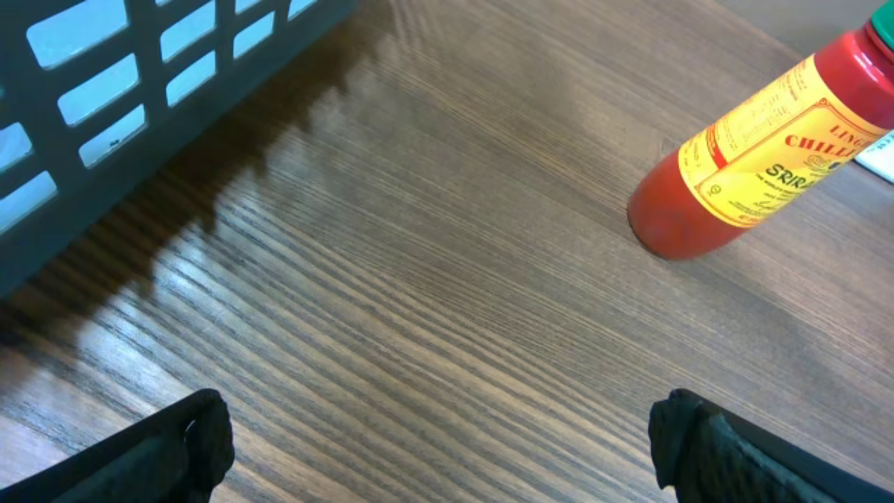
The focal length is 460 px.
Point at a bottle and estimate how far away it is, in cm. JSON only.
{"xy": [805, 125], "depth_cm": 19.6}
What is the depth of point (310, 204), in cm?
22.1
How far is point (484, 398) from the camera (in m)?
0.204
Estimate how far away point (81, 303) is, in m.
0.170
